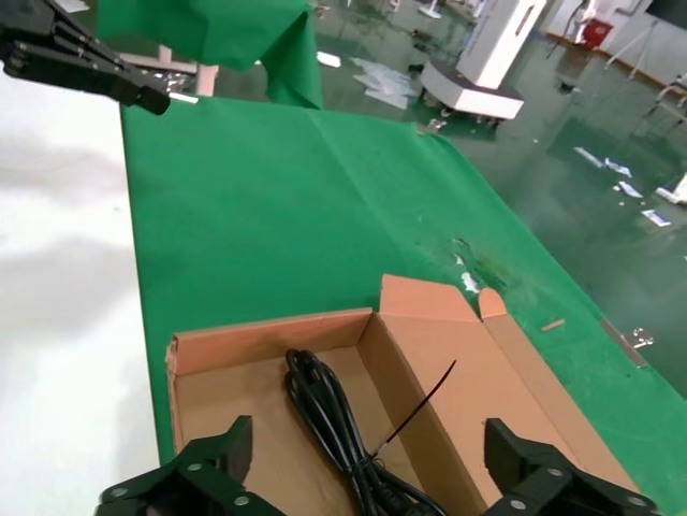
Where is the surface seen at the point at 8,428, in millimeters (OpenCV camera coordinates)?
(-217, 108, 267)

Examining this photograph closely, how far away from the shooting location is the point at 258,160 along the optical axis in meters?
0.594

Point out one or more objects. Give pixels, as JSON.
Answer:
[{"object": "cord", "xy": [323, 401]}]

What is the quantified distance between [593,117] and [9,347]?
4.891 m

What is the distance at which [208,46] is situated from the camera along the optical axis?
1230mm

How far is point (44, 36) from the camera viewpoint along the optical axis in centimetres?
29.2

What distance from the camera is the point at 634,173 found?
342.6cm

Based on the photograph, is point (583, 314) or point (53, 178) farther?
point (583, 314)

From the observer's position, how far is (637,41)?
512.5 centimetres

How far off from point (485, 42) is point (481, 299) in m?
2.734

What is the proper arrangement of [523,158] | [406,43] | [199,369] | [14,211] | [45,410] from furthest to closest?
[406,43], [523,158], [14,211], [199,369], [45,410]

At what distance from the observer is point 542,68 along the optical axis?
4.837 meters

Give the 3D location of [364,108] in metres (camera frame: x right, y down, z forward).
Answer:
(0.121, -0.992, 2.730)

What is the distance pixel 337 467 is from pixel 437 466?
0.260ft

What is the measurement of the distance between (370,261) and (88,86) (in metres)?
0.334

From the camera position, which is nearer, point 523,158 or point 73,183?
point 73,183

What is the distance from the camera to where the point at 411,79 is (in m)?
3.449

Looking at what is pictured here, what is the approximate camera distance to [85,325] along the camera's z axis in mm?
335
